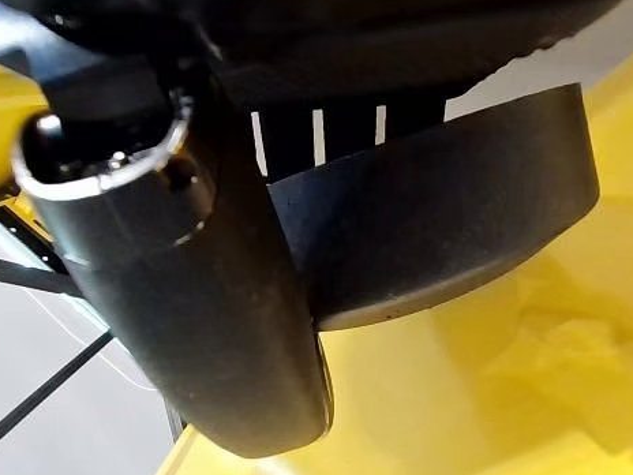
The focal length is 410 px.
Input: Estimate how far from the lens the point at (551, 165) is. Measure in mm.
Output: Roughly 80 mm.
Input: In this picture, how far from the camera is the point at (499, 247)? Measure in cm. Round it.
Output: Roughly 7 cm.
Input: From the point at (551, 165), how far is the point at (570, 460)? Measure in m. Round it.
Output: Roughly 0.10 m.
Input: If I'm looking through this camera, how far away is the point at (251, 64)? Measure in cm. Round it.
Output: Roughly 5 cm.
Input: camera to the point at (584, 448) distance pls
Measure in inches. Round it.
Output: Roughly 5 in.
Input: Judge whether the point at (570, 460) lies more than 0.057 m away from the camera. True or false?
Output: True.
